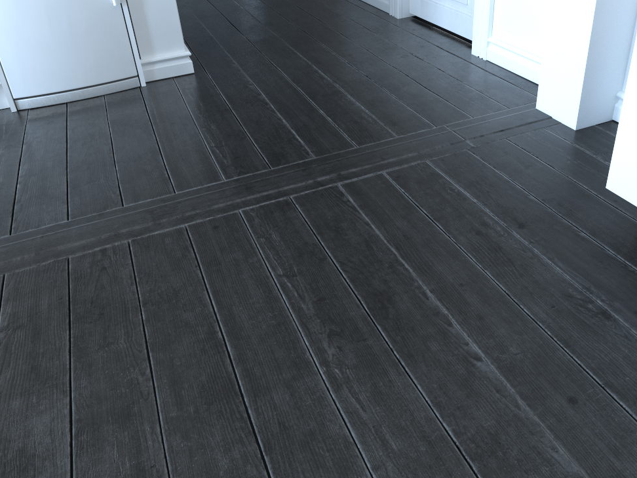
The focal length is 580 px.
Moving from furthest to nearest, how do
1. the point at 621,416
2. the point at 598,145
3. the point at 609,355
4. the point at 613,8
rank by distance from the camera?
the point at 598,145 → the point at 613,8 → the point at 609,355 → the point at 621,416

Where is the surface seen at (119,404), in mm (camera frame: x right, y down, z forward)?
(-426, 352, 1296)

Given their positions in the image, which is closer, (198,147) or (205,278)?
(205,278)

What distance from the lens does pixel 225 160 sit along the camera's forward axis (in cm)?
215

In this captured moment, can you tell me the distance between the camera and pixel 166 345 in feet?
4.66

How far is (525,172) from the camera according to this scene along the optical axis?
192 centimetres

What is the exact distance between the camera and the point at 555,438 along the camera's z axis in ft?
3.78

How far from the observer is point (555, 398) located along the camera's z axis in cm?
122

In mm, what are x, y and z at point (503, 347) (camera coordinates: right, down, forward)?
(417, 242, 1337)

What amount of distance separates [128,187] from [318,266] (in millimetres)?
839

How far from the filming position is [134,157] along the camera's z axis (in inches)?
87.4

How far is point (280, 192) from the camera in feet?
6.34

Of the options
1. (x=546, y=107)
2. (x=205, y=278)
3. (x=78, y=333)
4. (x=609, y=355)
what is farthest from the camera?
(x=546, y=107)

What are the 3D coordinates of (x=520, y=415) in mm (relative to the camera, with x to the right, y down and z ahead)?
(402, 347, 1197)

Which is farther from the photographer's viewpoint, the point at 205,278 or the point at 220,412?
the point at 205,278

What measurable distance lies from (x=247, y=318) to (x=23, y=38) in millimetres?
1901

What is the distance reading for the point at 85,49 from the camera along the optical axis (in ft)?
8.63

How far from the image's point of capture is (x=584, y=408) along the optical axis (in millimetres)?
1198

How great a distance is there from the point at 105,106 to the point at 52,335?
1.55 m

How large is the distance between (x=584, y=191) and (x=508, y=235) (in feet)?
1.18

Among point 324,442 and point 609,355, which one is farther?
point 609,355

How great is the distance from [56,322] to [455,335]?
3.26ft

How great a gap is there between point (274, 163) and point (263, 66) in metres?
1.08
